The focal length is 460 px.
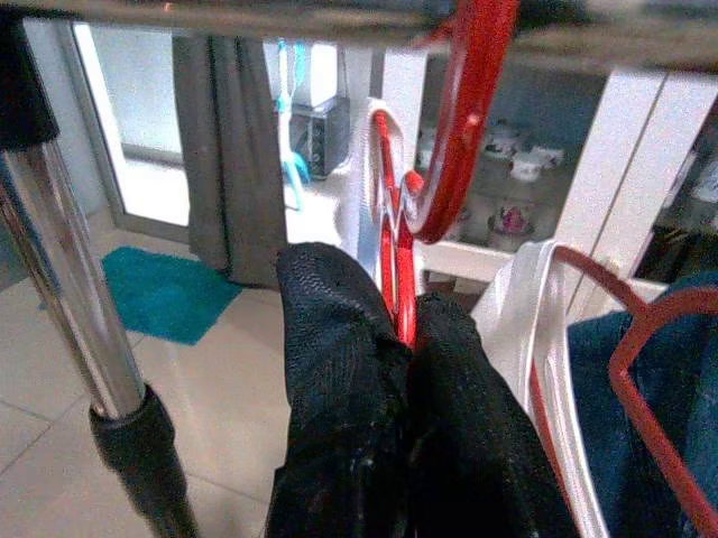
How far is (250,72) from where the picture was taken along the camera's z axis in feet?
3.090

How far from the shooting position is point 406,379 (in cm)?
7.0

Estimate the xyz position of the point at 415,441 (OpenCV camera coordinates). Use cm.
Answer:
(0.8, 2.5, 6.3)

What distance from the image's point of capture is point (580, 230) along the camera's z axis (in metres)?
0.670

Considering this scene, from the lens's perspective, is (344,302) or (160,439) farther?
(160,439)

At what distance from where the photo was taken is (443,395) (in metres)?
0.063

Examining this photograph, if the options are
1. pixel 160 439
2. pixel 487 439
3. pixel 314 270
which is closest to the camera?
pixel 487 439

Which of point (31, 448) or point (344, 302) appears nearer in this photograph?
point (344, 302)

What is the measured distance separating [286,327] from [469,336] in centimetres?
3.2

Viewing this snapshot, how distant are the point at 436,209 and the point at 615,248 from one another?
2.314 feet

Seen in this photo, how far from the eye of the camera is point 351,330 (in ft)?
0.232

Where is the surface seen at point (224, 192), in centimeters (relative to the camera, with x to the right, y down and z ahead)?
(-31.7, -17.0, 108.2)

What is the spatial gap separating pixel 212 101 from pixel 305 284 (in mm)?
1021

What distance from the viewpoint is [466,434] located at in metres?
0.059

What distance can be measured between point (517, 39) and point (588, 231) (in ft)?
2.196

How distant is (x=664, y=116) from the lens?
56.3 cm

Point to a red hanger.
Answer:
(394, 241)

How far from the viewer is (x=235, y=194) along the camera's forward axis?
1.067 meters
